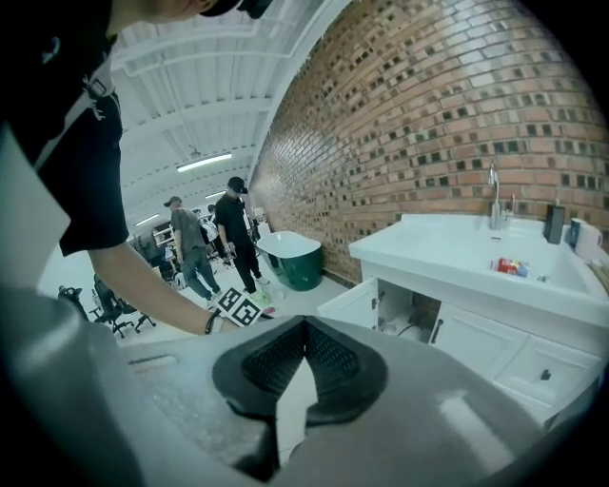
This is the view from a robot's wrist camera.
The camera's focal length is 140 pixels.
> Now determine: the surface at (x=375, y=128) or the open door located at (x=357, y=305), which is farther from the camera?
The surface at (x=375, y=128).
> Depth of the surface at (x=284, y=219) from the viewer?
273cm.
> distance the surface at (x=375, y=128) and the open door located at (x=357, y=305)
101cm.
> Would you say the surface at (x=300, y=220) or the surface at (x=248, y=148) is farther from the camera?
The surface at (x=248, y=148).
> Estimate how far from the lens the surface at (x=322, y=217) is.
161cm.
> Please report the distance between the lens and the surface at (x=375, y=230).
102cm.
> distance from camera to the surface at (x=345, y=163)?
103cm.
